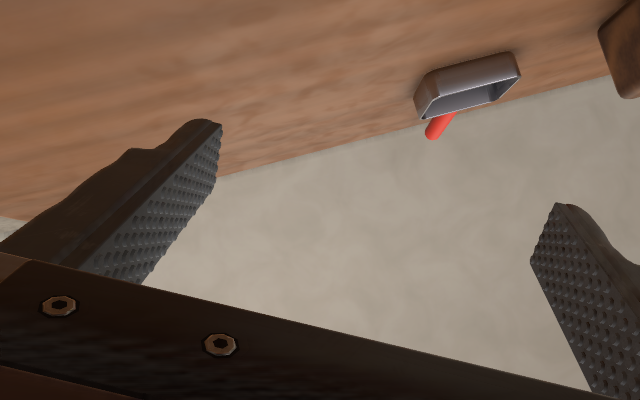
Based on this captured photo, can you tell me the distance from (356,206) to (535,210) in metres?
1.357

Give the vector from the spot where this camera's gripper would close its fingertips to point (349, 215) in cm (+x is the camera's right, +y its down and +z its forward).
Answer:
(20.2, 11.9, 395.2)

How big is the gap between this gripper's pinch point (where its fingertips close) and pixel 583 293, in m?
0.069

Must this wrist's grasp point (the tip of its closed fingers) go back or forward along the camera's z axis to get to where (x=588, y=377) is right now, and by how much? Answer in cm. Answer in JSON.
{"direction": "back", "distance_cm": 5.0}

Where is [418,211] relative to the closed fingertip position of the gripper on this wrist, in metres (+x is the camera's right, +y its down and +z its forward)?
(0.724, 0.089, 3.963)

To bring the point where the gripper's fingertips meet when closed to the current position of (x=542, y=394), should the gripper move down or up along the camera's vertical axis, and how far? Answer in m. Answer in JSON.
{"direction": "down", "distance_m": 0.028}

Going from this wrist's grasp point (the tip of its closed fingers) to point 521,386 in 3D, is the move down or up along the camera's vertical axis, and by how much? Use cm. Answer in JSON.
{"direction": "down", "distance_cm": 2.7}

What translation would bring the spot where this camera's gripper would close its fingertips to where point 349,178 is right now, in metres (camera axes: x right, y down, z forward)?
(0.205, -0.162, 3.992)

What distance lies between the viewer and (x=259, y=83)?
0.337 m

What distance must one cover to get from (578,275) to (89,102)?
0.840 ft

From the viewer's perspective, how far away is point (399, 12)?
29.2 cm

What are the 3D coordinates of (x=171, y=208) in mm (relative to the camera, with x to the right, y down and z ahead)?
(-39, 2, 143)

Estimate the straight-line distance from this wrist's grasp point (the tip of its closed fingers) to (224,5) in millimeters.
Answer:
116

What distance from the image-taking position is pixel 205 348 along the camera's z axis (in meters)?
0.067

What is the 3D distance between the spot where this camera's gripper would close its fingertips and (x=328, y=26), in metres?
0.135

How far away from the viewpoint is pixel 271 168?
418.1cm

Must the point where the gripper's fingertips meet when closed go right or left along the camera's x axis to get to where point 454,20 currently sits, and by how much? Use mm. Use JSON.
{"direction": "right", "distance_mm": 59}

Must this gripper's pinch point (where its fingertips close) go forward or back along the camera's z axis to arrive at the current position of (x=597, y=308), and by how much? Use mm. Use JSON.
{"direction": "back", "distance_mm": 47}

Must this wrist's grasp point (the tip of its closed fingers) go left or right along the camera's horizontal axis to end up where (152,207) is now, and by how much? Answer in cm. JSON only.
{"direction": "left", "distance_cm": 5.8}

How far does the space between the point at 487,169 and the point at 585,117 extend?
34.80 inches
